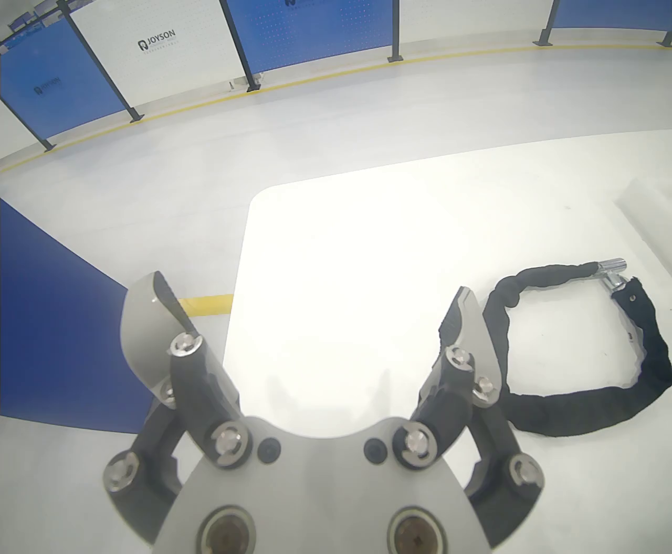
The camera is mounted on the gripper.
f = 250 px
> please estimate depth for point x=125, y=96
I'd estimate 104.7 in.
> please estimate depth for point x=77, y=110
I'd estimate 105.5 in.
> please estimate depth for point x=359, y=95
I'd estimate 85.1 in.
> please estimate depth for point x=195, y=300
I'd estimate 49.8 in.
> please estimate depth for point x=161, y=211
I'd estimate 67.3 in.
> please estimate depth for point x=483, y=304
I'd estimate 12.2 in.
